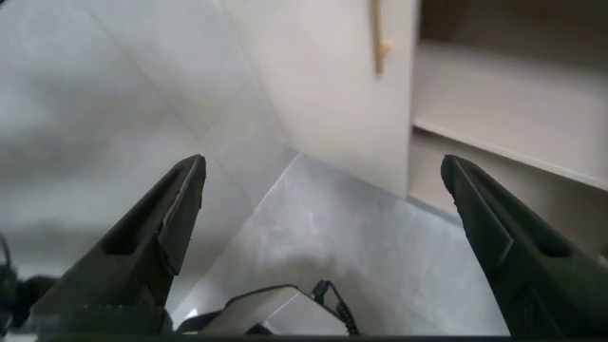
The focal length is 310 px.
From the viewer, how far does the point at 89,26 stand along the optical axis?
50.4 centimetres

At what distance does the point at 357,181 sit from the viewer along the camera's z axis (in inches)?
40.05

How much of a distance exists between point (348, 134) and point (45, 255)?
2.221 feet

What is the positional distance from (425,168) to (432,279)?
0.294m

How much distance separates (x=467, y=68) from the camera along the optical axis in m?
0.624

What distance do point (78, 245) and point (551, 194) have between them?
105.0cm

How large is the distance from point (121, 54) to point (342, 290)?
75.8 cm

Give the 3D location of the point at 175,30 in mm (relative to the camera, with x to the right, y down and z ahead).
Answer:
(-247, -268, 604)

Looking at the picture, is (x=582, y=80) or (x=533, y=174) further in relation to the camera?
(x=533, y=174)

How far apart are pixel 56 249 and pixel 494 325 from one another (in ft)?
3.221

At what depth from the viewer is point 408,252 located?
872 mm

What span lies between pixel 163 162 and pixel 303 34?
43.0 cm

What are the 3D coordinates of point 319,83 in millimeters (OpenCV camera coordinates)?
(33, -170, 617)

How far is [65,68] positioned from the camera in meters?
0.506

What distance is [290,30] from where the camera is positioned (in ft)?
1.820

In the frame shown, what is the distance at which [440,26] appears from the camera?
27.97 inches

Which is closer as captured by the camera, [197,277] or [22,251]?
[22,251]

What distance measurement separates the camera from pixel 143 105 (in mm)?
627

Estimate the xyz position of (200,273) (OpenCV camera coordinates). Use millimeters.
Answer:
(-326, 332, 998)

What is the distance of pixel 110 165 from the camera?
25.06 inches

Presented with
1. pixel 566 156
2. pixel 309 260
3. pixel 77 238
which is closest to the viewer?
pixel 566 156

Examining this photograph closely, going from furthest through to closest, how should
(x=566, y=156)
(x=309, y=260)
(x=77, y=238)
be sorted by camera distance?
(x=309, y=260) → (x=77, y=238) → (x=566, y=156)
